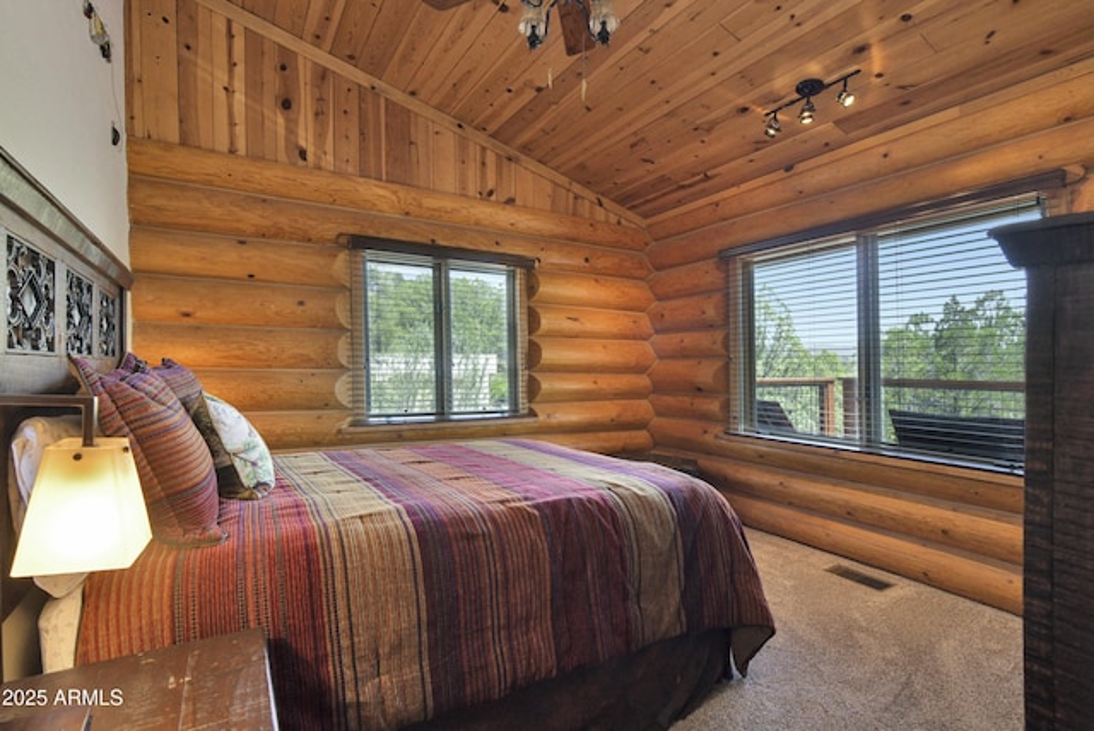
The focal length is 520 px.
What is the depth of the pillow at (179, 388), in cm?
183.3
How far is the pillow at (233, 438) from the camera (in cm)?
172.0
